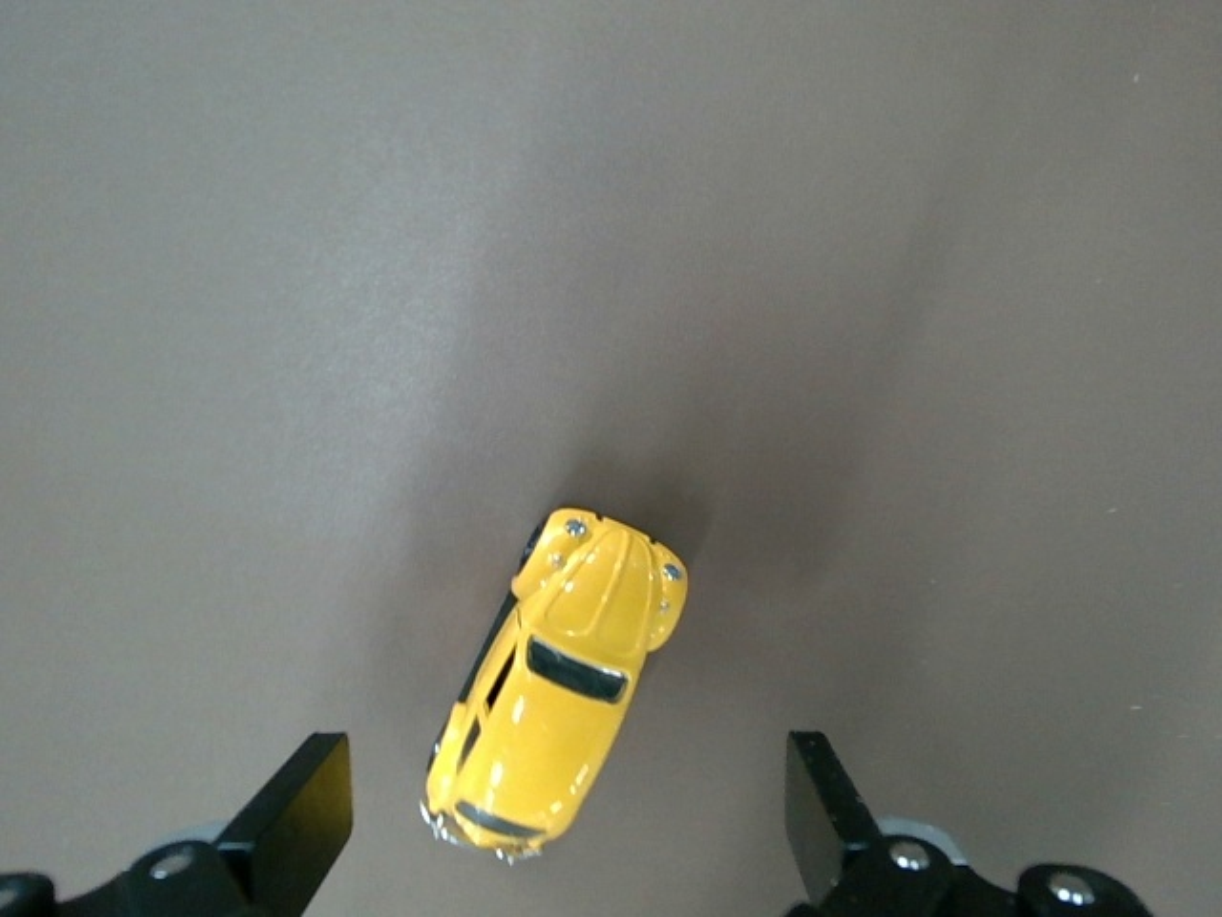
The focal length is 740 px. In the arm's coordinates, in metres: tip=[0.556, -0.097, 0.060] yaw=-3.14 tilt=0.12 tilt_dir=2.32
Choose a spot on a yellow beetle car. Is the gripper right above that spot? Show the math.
Yellow beetle car: at (596, 597)
Spot straight below the gripper: (567, 673)
Gap right in the image ≈ 0.009 m
Gap up in the image ≈ 0.019 m
Image right, in the arm's axes = (cos(yaw), sin(yaw)) = (cos(-3.14), sin(-3.14)) = (-1.000, -0.002)
Image up, in the arm's axes = (-sin(yaw), cos(yaw)) = (0.002, -1.000)
Move = gap right × image right + gap up × image up = 0.009 × (-1.000, -0.002) + 0.019 × (0.002, -1.000) = (-0.009, -0.019) m
Goal = tip + move = (0.556, -0.097) + (-0.009, -0.019) = (0.547, -0.116) m
Distance to move = √((-0.009)² + (-0.019)²) = 0.021 m
Lined up (within 0.02 m)? 0.021 ≥ 0.02, so no
